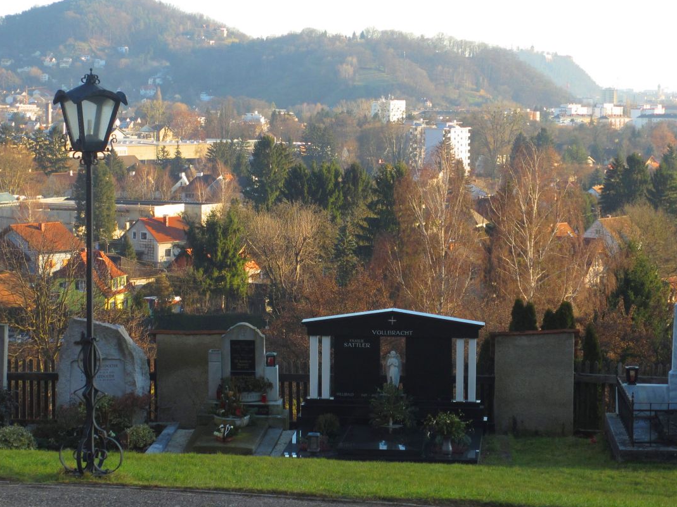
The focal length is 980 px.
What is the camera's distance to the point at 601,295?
32.6 meters

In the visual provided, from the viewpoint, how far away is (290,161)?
6498 cm

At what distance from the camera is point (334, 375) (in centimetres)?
1388

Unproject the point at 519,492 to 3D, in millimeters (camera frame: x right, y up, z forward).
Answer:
(1543, -2044, 8443)

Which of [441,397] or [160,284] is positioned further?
[160,284]

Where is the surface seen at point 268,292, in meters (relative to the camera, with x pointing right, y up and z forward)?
(-3.01, -1.66, 42.12)

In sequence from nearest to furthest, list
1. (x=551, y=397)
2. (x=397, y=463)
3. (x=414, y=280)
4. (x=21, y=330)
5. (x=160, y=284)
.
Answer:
(x=397, y=463) → (x=551, y=397) → (x=21, y=330) → (x=414, y=280) → (x=160, y=284)

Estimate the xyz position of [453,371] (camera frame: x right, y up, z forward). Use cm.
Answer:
(185, -191, 1585)

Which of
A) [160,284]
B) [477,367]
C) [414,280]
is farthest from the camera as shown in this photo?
[160,284]

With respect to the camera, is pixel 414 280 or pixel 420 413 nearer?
pixel 420 413

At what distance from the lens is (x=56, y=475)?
27.3 feet

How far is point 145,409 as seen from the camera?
13050mm

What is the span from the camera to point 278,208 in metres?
49.6

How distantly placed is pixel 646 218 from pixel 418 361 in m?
40.9

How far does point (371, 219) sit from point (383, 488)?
34595 mm

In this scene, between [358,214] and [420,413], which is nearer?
[420,413]

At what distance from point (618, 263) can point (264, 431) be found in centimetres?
2644

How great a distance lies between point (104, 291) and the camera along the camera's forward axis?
31.6 meters

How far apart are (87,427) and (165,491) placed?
87 cm

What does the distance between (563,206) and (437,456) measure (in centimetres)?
2492

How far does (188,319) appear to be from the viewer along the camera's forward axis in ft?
122

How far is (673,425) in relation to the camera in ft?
36.6

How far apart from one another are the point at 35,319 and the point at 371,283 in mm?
10782
